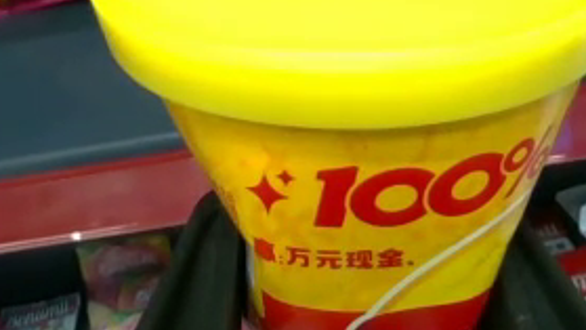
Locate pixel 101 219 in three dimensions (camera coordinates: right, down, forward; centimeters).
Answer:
(-10.1, 3.0, 36.2)

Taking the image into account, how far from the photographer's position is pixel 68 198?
1.177ft

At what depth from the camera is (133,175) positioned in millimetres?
355

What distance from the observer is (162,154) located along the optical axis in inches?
14.01

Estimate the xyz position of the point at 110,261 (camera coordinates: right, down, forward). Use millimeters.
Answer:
(-223, 121, 832)

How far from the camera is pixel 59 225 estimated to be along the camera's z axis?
0.363m

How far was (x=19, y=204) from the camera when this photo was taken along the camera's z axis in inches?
14.21

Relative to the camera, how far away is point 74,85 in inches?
16.38

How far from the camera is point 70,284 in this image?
0.848 metres

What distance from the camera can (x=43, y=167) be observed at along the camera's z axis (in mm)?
361

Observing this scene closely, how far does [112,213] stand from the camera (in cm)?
36.1
